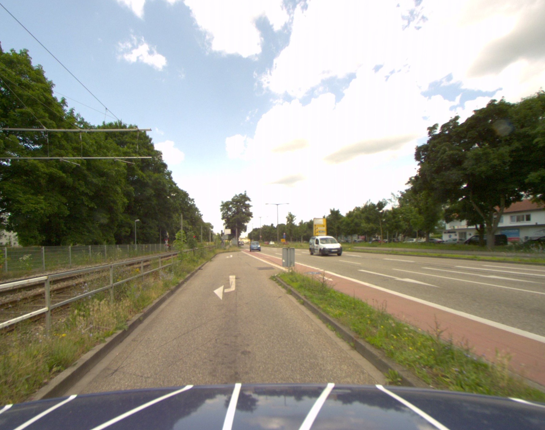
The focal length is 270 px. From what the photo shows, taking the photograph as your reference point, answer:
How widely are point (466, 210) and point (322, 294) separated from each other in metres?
31.6

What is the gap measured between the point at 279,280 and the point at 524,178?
2589cm

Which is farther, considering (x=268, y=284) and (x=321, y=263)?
(x=321, y=263)

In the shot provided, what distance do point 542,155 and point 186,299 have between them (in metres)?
29.9

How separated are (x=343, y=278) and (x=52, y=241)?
29.7 metres

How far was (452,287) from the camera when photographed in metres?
8.76

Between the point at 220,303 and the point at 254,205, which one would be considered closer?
the point at 220,303

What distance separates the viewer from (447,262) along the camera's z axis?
1622cm

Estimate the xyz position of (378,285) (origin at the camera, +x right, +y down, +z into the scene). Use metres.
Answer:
(3.41, 2.35, 9.35)

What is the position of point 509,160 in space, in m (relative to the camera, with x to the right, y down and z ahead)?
(20.27, -4.47, 27.45)

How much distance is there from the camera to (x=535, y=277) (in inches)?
417

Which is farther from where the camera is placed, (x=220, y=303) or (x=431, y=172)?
(x=431, y=172)

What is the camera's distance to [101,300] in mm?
5684

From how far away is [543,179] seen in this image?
25666 millimetres

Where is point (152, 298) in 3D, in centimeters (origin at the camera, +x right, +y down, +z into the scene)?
(-322, 222, 676)

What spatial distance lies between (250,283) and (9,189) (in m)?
17.2

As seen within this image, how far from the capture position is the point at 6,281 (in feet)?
34.3

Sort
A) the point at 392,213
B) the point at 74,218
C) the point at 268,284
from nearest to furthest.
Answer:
the point at 268,284, the point at 74,218, the point at 392,213

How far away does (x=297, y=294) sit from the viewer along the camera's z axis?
7425mm

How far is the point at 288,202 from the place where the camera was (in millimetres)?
65743

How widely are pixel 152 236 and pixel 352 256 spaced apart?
30283 mm

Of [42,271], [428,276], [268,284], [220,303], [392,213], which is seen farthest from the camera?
[392,213]

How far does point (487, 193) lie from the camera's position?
30.1 m
